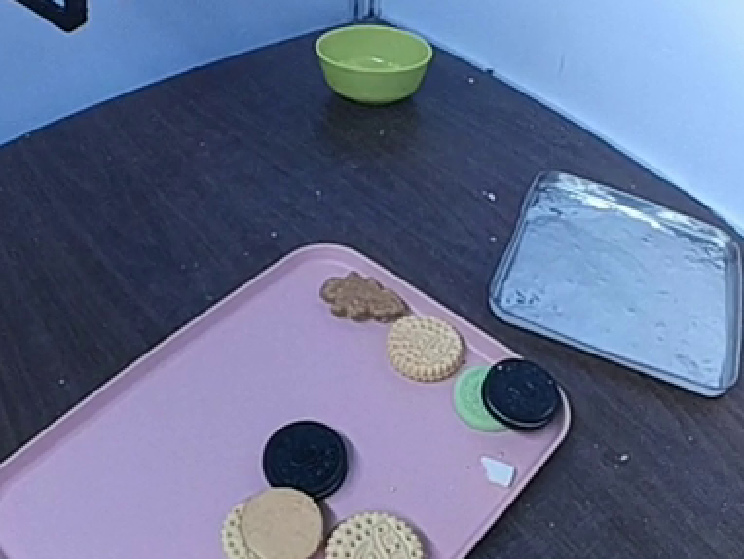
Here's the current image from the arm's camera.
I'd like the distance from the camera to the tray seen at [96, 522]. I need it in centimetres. about 33.9cm
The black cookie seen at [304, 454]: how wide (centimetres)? about 4.7cm
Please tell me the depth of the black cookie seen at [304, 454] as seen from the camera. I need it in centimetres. about 35.5cm
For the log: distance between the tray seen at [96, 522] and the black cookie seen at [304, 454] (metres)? about 0.121m
